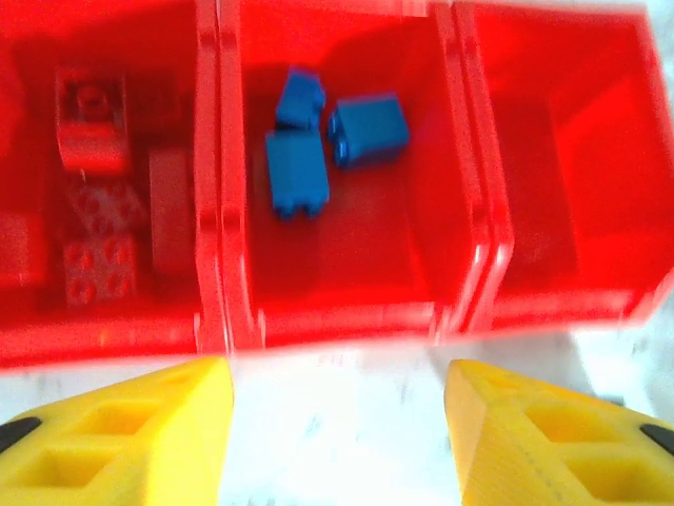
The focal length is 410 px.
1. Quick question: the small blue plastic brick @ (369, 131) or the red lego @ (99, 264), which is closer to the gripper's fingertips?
The red lego.
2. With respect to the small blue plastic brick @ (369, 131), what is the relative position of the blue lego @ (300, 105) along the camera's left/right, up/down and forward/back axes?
Left by 1.6 inches / up by 0.5 inches / back by 0.2 inches.
